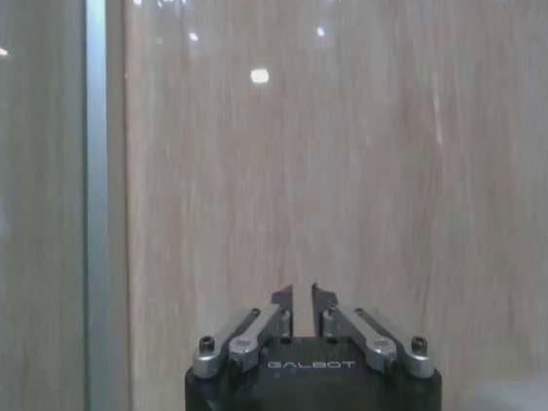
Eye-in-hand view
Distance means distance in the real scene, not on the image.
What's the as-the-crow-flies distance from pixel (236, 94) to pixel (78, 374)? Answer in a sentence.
The distance is about 28.2 centimeters.
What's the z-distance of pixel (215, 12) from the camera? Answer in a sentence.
It's about 40.2 centimeters away.
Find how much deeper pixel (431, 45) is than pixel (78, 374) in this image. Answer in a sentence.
It's 7.6 centimeters deeper.
